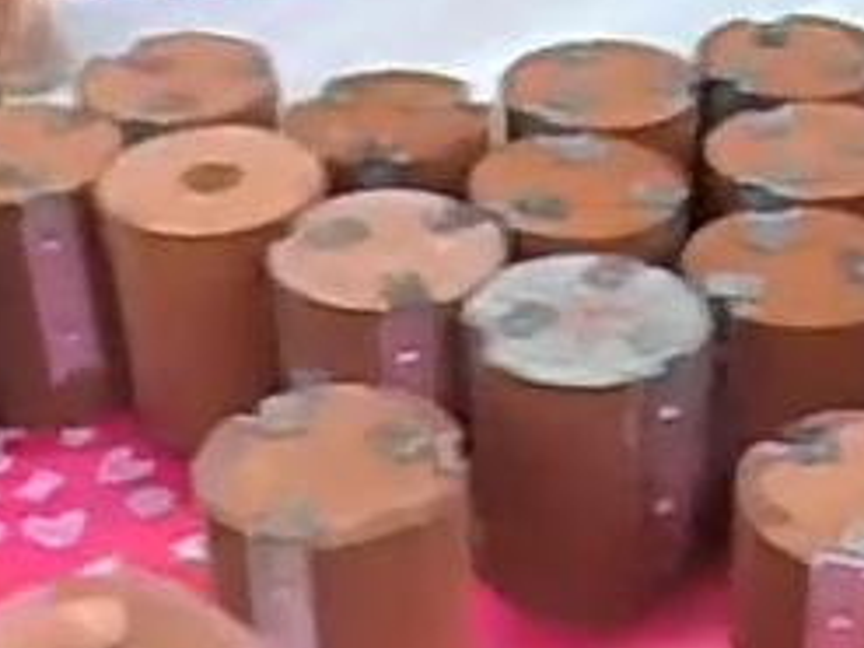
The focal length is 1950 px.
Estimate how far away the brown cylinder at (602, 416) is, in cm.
66.0
